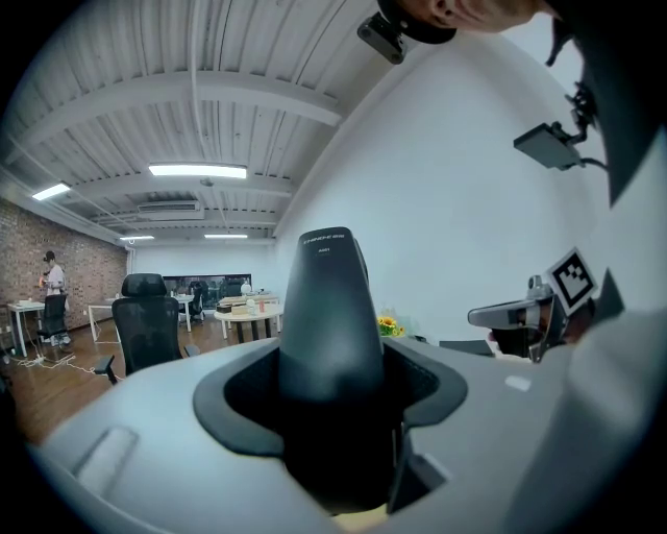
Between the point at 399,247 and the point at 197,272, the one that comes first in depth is the point at 399,247.
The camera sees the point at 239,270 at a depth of 4.31 meters.
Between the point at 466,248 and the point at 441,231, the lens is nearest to the point at 466,248.
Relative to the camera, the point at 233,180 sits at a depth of 2.26 meters.
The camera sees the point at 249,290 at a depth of 1.94 meters.
